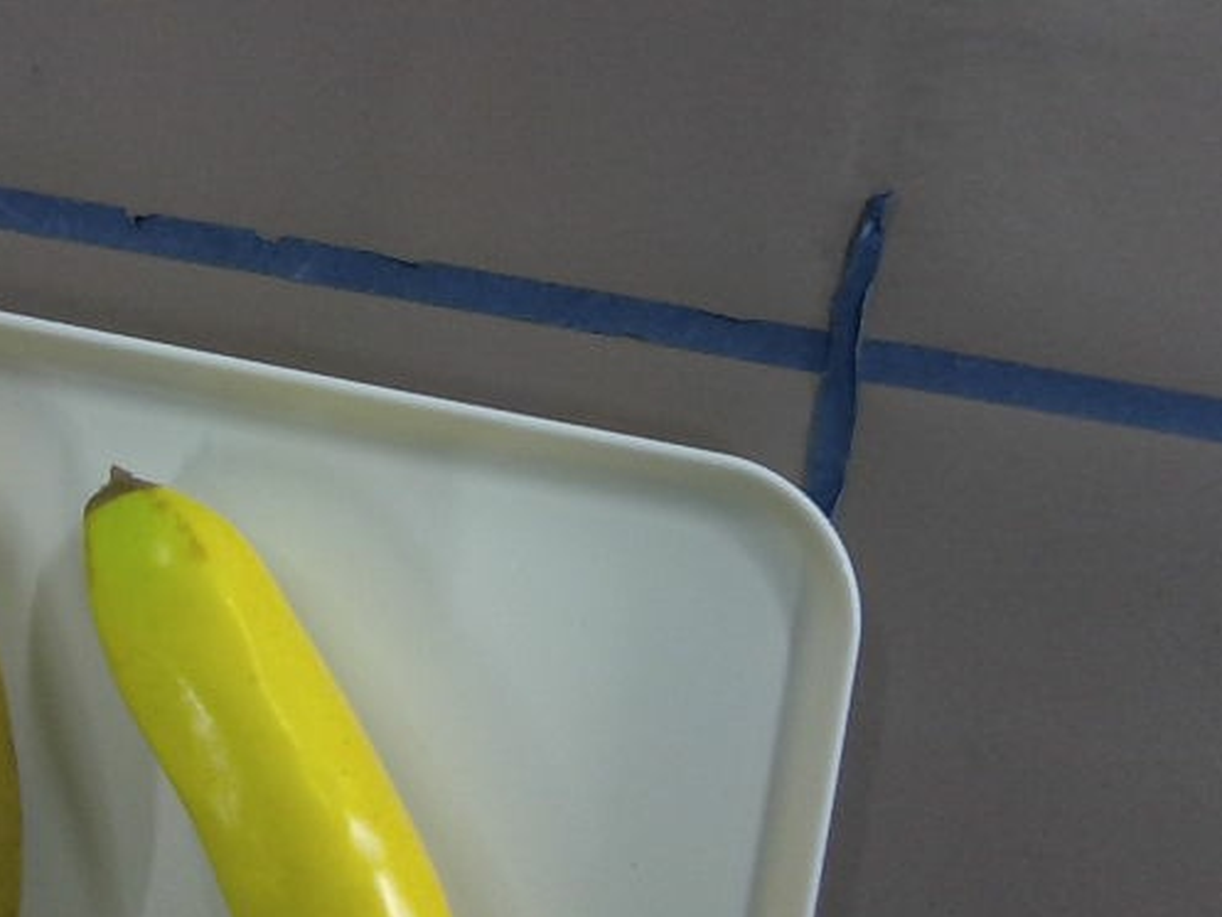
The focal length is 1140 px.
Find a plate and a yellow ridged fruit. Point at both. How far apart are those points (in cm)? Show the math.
Plate: at (586, 633), depth ~ 24.6 cm
Yellow ridged fruit: at (323, 871), depth ~ 19.8 cm
Offset in the image plane ~ 6.1 cm
Depth offset = 24.6 - 19.8 = 4.8 cm
Distance = sqrt(offset in the image plane**2 + depth offset**2) = sqrt(6.1**2 + 4.8**2) = 7.8 cm
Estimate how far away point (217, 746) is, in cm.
20.3
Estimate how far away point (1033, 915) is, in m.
0.243
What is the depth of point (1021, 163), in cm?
26.1
